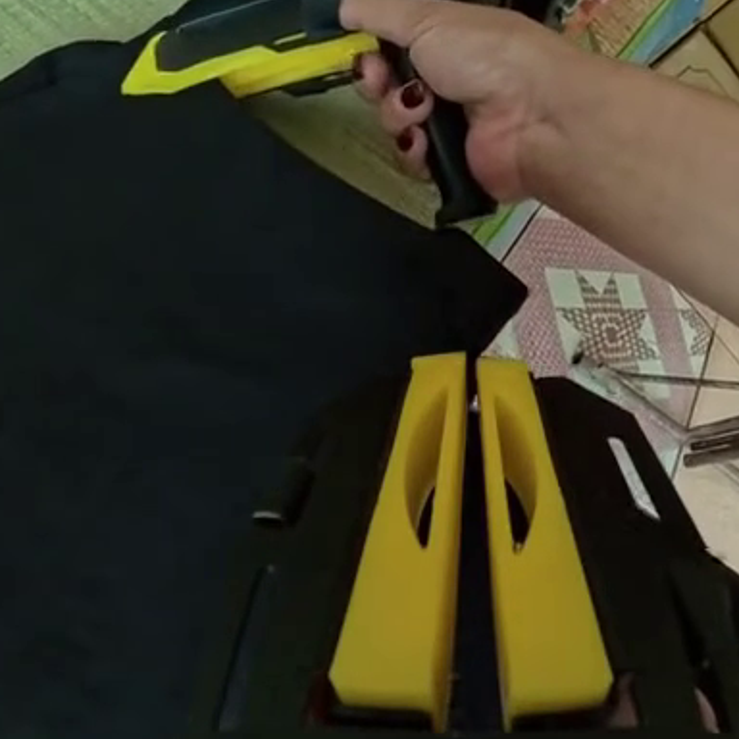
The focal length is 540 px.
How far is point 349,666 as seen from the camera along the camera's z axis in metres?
0.065

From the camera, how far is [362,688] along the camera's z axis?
0.062 m

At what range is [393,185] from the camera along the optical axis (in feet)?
1.250

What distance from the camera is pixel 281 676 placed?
0.064 meters

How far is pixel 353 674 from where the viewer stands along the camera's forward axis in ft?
0.209

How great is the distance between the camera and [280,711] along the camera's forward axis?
0.199 ft
